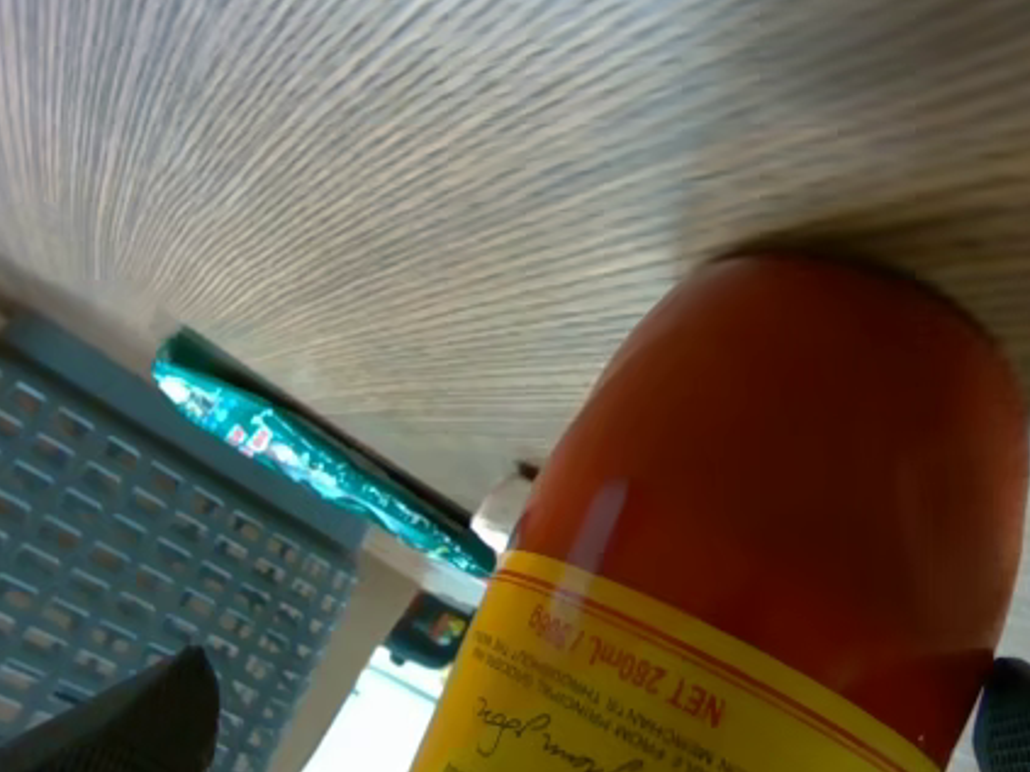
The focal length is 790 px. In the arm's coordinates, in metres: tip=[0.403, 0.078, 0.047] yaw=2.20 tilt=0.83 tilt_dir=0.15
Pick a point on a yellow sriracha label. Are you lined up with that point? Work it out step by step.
Yellow sriracha label: pixel (629, 731)
Going straight down, the gripper lands at: (778, 316)
Offset right in the picture ≈ 0.006 m (measured parallel to the ground, though from here the point appears left of the landing spot)
Offset up in the picture ≈ 0.014 m (measured parallel to the ground, though from here the point appears below the landing spot)
Picture right, in the arm's axes = (cos(yaw), sin(yaw)) = (cos(2.20), sin(2.20)) = (-0.589, 0.808)
Picture up, in the arm's axes = (-sin(yaw), cos(yaw)) = (-0.808, -0.589)
Move = offset right · picture right + offset up · picture up = 0.006 · (-0.589, 0.808) + 0.014 · (-0.808, -0.589) = (-0.015, -0.003) m
Target = tip + move = (0.403, 0.078) + (-0.015, -0.003) = (0.388, 0.075) m
Length of the move = √((-0.015)² + (-0.003)²) = 0.015 m
Lined up (within 0.02 m)? 0.015 < 0.02, so yes
